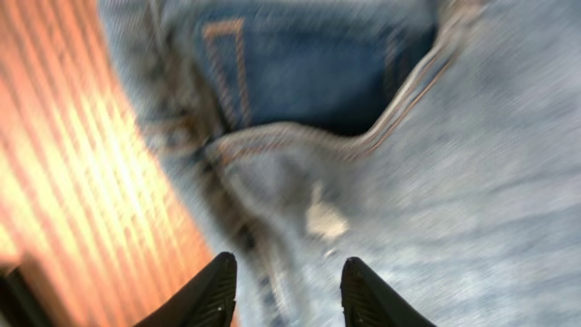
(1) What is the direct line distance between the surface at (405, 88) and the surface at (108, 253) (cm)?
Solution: It comes to 15.9 cm.
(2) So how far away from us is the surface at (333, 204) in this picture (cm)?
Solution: 13.0 cm from the camera.
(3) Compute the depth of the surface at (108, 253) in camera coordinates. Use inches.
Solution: Estimated at 5.8 in.
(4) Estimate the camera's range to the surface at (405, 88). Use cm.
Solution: About 11.5 cm from the camera.
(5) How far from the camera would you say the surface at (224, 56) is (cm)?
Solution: Its depth is about 11.0 cm.
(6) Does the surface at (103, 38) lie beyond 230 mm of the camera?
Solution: No.
